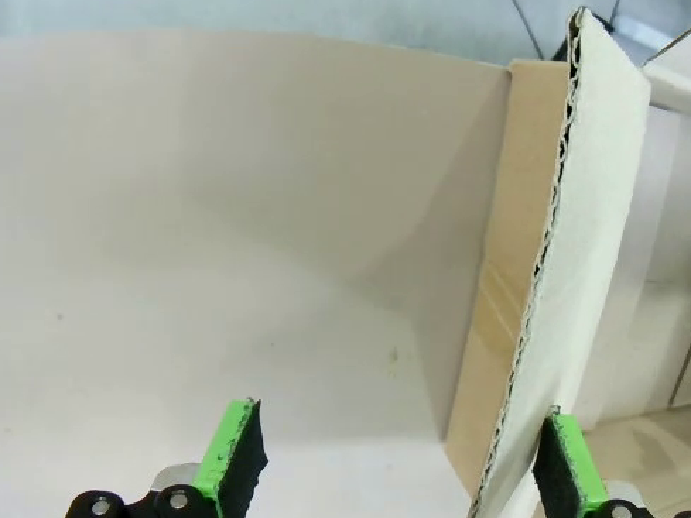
the spot at <465, 328> distance from viewpoint (m):
0.304
the spot at <64, 71> distance from viewpoint (m):
0.206
the spot at <187, 191> distance from viewpoint (m):
0.241
the spot at <670, 61> distance from viewpoint (m):
0.147
the spot at <50, 96> distance from viewpoint (m):
0.209
the spot at <129, 136> distance from viewpoint (m):
0.225
the spot at <492, 322> distance from viewpoint (m):
0.279
